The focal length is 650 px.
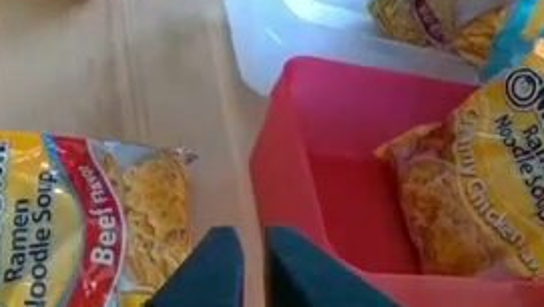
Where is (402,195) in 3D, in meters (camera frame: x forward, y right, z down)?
(0.383, 0.073, 0.024)

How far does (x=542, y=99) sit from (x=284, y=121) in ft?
0.422

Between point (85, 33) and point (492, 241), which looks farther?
point (85, 33)

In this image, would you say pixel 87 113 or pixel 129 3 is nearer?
pixel 87 113

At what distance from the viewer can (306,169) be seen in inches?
11.50

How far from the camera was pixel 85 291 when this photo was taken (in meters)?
0.250

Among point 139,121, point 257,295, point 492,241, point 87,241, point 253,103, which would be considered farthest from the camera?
point 253,103

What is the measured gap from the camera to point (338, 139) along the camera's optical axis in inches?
15.49

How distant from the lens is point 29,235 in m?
0.257

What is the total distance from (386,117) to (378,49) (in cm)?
4.0

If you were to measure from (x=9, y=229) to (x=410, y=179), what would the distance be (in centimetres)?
22.2

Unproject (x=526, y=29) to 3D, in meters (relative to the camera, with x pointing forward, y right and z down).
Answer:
(0.401, 0.149, -0.074)

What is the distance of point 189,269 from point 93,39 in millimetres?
325

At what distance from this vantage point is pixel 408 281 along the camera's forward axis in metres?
0.278

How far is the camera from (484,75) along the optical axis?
401 mm

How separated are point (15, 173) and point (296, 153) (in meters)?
0.126

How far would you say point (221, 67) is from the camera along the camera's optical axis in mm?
414

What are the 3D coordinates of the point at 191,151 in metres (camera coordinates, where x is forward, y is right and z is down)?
(0.361, -0.046, -0.001)

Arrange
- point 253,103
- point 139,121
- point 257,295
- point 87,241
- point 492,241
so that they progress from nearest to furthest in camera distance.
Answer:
point 257,295
point 87,241
point 492,241
point 139,121
point 253,103

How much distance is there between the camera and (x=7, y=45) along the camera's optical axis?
1.157 ft

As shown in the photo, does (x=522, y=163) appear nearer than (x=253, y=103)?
Yes

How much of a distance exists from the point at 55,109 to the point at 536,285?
25.2cm

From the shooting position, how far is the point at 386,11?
48.1 cm
